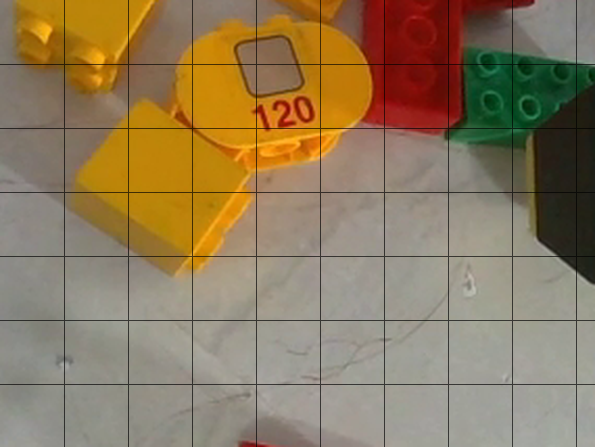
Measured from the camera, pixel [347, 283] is 281 millimeters away.
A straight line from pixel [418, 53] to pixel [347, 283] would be 85 millimeters long.
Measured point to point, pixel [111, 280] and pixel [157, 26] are 87 millimeters apart.
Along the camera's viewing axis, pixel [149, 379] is 257 millimeters out.
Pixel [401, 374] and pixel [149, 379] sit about 82 millimeters from each other.
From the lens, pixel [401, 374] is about 279 millimeters away.
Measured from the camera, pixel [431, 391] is 280 millimeters away.
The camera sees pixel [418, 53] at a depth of 286 millimeters.
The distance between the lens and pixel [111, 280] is 261 millimeters.
